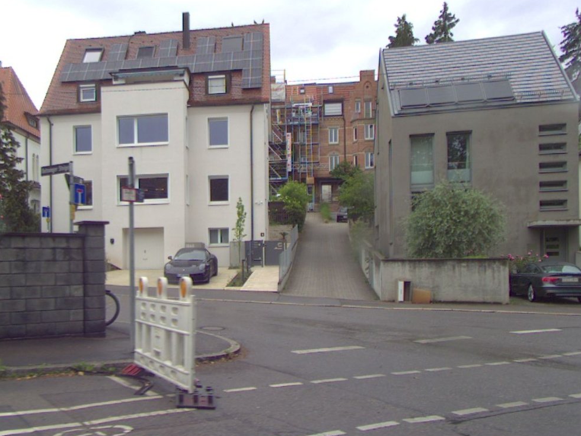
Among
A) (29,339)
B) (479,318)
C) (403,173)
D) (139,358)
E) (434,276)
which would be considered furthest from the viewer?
(403,173)

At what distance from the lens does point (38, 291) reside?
9.13 meters

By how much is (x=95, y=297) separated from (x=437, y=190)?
61.8ft

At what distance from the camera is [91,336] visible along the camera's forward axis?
30.2 ft

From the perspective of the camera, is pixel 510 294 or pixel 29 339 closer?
pixel 29 339

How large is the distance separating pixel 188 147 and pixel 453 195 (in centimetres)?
1397

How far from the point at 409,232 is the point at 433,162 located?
4.60 m

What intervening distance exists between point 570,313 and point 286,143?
50.5 metres

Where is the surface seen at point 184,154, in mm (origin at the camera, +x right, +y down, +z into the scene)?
(-5794, -3333, 31669)

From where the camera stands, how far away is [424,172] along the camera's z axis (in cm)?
2995

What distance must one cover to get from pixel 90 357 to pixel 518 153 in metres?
25.7

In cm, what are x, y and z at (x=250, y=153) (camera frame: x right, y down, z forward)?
(-222, -334, 3182)

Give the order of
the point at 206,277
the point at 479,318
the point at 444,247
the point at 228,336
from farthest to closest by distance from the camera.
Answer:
the point at 444,247 → the point at 206,277 → the point at 479,318 → the point at 228,336

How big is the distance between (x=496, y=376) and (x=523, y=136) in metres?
23.2

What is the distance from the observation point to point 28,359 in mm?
7117

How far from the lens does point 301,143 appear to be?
67833 millimetres

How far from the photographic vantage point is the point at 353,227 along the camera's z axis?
1480 inches

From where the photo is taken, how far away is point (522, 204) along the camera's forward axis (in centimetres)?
2919

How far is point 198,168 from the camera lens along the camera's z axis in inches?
1249

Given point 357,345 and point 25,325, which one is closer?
point 25,325

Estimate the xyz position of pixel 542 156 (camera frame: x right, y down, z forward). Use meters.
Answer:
(11.11, -2.59, 29.21)

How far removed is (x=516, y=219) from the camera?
29.2m
